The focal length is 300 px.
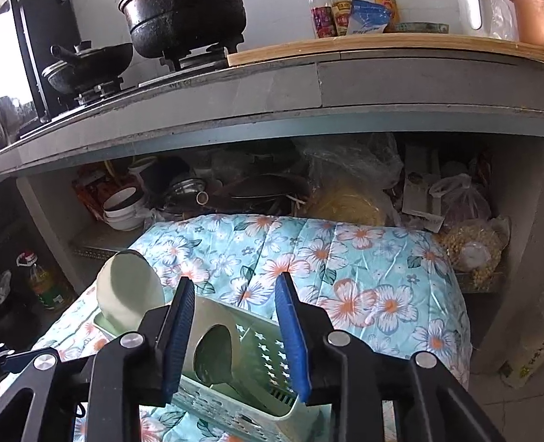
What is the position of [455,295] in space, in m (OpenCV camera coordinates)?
(0.259, 0.104, 0.349)

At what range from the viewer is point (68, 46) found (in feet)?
2.865

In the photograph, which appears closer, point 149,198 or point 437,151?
point 437,151

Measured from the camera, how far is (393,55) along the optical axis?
0.286m

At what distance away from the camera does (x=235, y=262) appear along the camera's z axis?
1.426 ft

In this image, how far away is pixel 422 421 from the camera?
0.166 feet

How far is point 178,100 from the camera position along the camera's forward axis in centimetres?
39.4

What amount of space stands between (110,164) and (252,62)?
0.927 metres

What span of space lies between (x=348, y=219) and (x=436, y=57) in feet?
1.356

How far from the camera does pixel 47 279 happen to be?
3.193 ft

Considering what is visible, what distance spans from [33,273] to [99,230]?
0.425 m

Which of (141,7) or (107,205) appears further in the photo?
(107,205)

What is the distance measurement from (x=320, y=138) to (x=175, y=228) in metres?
0.324

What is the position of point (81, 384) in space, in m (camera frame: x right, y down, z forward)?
(-0.050, 0.046, 0.060)

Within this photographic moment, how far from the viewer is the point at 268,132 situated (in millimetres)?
432

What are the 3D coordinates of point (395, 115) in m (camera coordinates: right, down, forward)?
(0.165, -0.135, 0.349)

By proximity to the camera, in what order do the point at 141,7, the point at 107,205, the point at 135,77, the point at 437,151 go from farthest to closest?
the point at 135,77 → the point at 107,205 → the point at 437,151 → the point at 141,7

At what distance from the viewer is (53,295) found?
0.994 meters

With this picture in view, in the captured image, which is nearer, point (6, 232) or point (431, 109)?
point (431, 109)

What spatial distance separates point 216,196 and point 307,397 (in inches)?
28.41

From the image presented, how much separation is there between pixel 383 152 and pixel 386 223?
6.88 inches

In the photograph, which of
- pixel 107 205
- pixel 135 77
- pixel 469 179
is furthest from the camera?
pixel 135 77

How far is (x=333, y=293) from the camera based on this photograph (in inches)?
13.92
